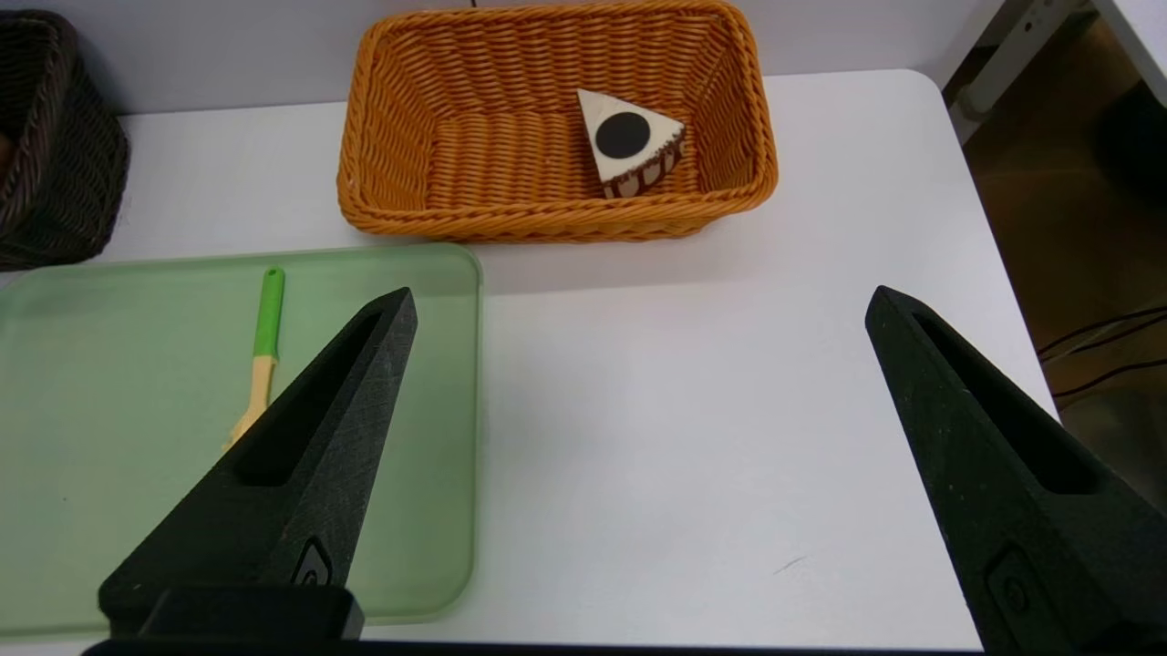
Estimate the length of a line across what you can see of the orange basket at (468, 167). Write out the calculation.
True size ~ 29.7 cm
Opposite edges: (344, 135), (768, 114)
Size in pixels = sqrt((768 - 344)**2 + (135 - 114)**2) = 425 px
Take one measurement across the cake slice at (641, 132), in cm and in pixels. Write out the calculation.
True size ~ 6.8 cm
Opposite edges: (590, 146), (681, 123)
Size in pixels = sqrt((681 - 590)**2 + (146 - 123)**2) = 94 px
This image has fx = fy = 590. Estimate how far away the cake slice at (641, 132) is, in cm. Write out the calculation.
Depth = focal length * true size / size in pixels = 590 * 6.8 / 94 = 42.7 cm
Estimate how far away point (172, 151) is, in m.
0.529
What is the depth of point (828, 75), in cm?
54.3
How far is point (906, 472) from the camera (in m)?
0.397
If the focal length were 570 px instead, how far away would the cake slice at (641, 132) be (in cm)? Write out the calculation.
Depth = focal length * true size / size in pixels = 570 * 6.8 / 94 = 41.2 cm
